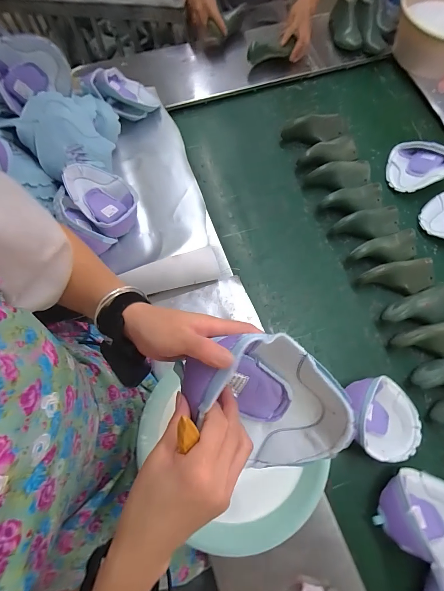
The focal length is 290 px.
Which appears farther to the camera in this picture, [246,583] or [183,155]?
[183,155]

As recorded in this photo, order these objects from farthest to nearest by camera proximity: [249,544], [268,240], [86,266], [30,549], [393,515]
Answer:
[268,240] > [393,515] > [249,544] > [86,266] > [30,549]

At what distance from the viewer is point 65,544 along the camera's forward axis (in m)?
0.400

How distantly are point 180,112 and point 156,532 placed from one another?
1010 millimetres

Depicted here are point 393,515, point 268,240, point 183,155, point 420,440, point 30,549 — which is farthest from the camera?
point 183,155

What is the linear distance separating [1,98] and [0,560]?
34.86 inches

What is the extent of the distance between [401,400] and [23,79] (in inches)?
42.92

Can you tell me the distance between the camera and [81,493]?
0.422 meters

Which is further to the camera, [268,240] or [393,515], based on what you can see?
[268,240]

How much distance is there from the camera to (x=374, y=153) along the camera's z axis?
86.3 centimetres

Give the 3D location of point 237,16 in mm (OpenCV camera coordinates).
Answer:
(47, -818, 890)

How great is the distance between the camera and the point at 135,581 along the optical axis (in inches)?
8.58

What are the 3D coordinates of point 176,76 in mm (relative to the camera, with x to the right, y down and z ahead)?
(-138, -676, 933)

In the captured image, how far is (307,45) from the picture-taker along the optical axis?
0.926m

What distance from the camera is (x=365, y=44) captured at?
0.950 metres

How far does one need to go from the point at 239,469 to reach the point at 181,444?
0.062 meters

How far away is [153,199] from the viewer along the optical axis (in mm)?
765

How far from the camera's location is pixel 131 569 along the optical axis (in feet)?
0.707

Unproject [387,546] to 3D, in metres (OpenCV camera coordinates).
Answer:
(0.322, 0.490, 0.535)

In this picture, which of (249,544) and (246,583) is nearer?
(249,544)

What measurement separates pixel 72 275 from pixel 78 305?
0.126 feet

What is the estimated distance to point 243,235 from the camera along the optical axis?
2.492 ft

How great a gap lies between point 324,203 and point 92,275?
61.4 cm
